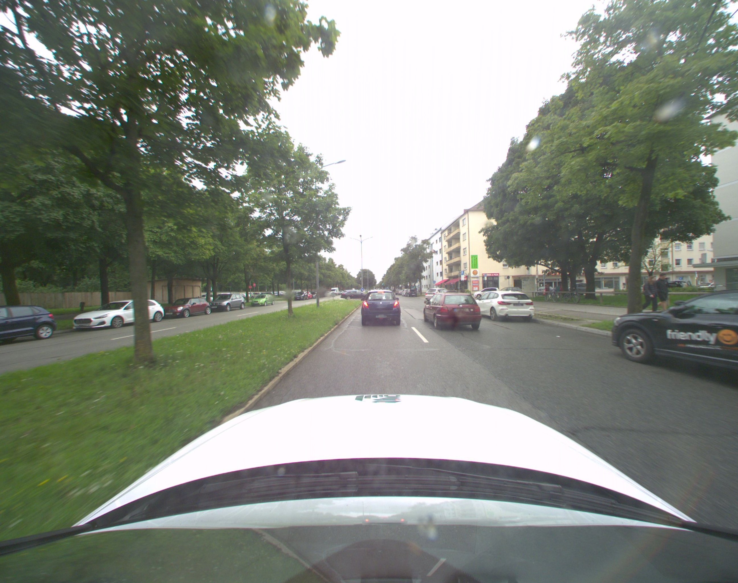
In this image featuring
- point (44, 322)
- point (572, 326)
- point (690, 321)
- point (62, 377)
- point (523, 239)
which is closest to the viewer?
point (62, 377)

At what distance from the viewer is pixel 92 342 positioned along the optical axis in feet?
32.1

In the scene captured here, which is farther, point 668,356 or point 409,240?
point 409,240

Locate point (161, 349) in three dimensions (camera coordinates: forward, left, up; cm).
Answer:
(508, 391, -109)

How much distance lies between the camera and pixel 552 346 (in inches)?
287

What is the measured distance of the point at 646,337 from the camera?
554 centimetres

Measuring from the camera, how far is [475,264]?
48613 millimetres

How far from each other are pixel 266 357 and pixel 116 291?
50610mm

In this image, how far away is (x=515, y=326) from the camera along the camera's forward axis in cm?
1128

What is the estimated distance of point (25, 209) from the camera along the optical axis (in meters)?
11.3

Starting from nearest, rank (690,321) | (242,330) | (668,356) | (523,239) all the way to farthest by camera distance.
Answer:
(690,321)
(668,356)
(242,330)
(523,239)

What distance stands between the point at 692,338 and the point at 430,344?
4.90 metres

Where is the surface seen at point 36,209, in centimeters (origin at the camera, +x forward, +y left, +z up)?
(1127, 1377, 325)

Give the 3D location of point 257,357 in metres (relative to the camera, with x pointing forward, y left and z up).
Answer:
(5.40, 2.29, -1.30)

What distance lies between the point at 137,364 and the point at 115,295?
4501 cm

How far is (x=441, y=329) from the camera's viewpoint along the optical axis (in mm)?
9810

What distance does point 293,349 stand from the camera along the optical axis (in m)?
6.14

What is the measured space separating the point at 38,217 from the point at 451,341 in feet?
56.1

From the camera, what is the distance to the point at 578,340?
26.9 feet

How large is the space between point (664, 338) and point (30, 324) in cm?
1974

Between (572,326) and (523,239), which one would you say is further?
(523,239)

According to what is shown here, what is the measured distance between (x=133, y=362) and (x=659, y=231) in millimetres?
30008

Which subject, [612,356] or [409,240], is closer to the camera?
[612,356]
